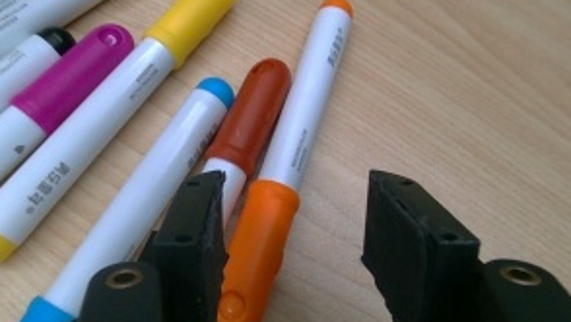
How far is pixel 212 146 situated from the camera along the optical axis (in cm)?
13.7

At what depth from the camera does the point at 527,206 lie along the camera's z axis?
0.537ft

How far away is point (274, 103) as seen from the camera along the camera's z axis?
0.488ft

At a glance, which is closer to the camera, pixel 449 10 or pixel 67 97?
pixel 67 97

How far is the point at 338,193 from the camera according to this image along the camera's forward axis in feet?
0.502

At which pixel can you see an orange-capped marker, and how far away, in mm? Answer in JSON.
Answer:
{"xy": [261, 241], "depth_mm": 125}

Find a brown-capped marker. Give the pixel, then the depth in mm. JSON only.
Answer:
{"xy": [253, 117], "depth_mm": 142}

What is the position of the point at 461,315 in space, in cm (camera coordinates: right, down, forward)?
(3.1, 2.7, 7.4)

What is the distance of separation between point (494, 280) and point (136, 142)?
120 mm

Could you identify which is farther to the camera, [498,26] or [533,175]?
[498,26]

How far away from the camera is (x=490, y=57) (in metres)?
0.191

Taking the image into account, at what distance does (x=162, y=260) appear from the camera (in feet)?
0.227

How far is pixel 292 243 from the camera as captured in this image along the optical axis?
0.468 feet

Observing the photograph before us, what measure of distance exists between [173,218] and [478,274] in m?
0.054

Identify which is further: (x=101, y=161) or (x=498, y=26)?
(x=498, y=26)

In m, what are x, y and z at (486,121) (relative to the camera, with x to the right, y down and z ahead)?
(0.081, -0.016, 0.177)

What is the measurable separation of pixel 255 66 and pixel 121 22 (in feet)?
0.199

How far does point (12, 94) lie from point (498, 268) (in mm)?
145

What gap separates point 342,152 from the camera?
160mm
